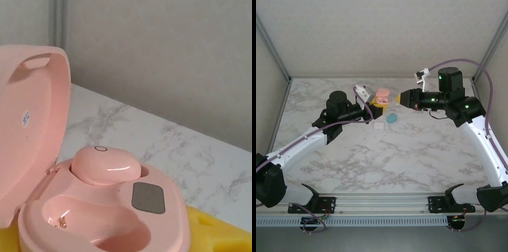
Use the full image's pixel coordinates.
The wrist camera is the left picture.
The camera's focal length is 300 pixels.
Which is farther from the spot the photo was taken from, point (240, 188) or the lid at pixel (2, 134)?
point (240, 188)
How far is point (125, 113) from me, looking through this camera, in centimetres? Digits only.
70.5
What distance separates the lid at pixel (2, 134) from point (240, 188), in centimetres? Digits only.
56.4
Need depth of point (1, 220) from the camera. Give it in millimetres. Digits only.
61
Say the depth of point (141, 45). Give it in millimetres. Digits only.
724
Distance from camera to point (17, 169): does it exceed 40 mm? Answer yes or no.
yes
